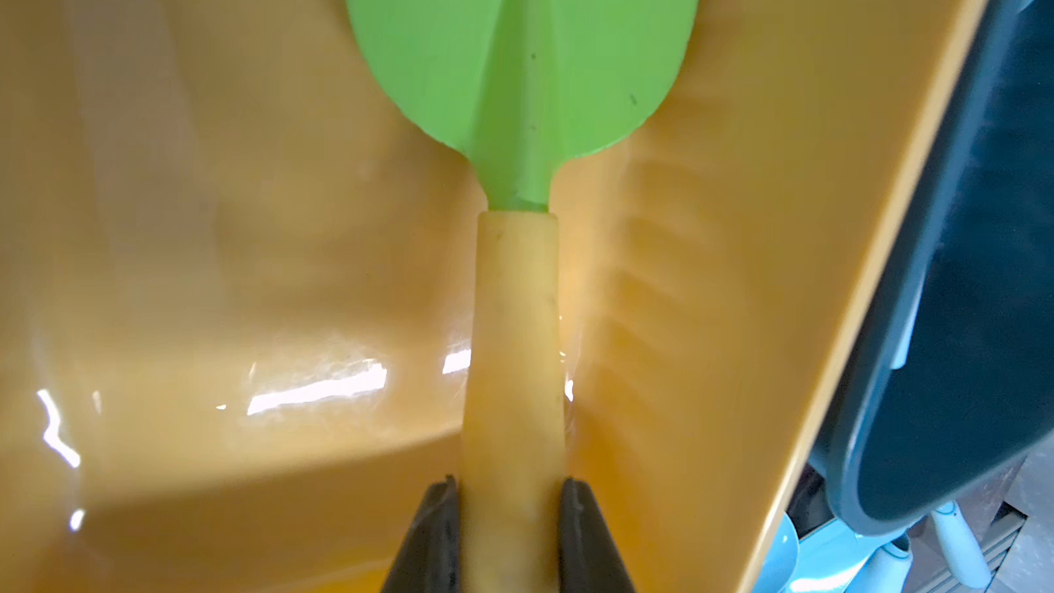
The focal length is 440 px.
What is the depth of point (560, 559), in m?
0.079
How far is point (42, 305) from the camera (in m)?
0.086
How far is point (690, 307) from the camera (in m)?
0.110
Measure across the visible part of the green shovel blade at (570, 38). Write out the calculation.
True size ≈ 6.9 cm
Opposite edges: (356, 38), (687, 38)
Apparent size = 687 - 356 = 331 px
